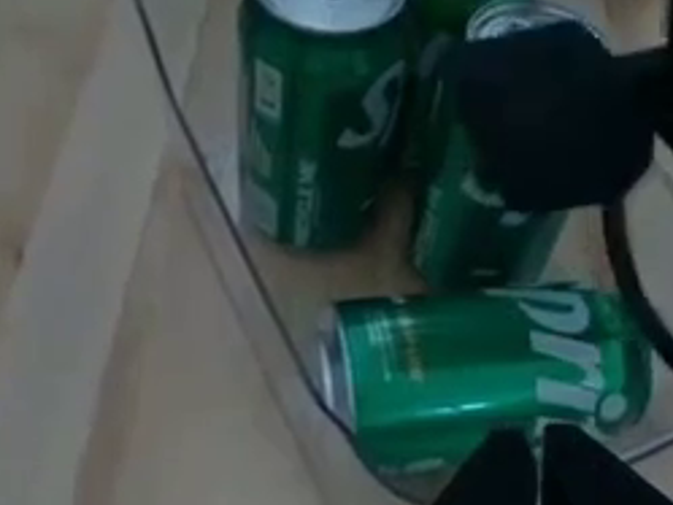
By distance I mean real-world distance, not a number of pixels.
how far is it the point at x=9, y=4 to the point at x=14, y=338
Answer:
about 8.2 inches
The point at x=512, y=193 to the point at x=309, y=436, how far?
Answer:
about 6.5 inches
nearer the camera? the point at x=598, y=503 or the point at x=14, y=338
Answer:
the point at x=598, y=503
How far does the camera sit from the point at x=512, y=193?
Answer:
about 8.8 inches
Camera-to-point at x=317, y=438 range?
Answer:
about 13.8 inches
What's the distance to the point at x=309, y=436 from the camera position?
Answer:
about 13.8 inches
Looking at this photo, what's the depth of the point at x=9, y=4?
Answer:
about 19.2 inches
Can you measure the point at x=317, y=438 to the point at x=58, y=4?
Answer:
about 11.2 inches
